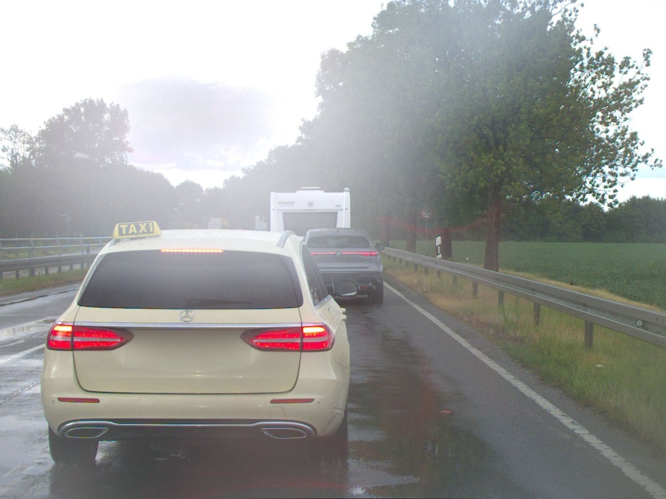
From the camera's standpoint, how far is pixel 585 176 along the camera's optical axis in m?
46.4

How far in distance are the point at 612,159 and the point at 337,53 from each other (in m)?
24.8

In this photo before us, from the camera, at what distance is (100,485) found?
25.5 ft

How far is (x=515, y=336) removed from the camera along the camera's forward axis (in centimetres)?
1942

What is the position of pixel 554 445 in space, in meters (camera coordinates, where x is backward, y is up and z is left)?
(-9.89, -1.36, -1.54)

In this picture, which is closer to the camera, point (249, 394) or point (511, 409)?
point (249, 394)

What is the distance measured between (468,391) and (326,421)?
576cm

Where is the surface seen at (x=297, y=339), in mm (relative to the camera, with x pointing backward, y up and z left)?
(-7853, -496, 197)

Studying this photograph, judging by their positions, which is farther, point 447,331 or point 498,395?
point 447,331

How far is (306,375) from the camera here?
7.86 metres

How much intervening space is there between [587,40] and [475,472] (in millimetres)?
41498

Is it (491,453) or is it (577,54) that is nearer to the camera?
(491,453)

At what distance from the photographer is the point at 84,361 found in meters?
7.88

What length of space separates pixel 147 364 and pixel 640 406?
16.0 ft

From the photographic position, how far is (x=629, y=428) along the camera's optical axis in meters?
10.7

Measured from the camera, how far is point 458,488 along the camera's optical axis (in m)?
8.31

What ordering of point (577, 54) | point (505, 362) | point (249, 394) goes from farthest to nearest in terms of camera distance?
point (577, 54)
point (505, 362)
point (249, 394)

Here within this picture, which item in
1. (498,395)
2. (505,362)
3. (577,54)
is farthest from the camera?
(577,54)

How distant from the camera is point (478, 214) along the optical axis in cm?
6534

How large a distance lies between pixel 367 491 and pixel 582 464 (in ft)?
6.00

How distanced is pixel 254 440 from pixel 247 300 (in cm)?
76

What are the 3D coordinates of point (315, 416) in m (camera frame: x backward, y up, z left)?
(-7.80, -0.91, 0.09)

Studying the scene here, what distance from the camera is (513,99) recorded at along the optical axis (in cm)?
4603
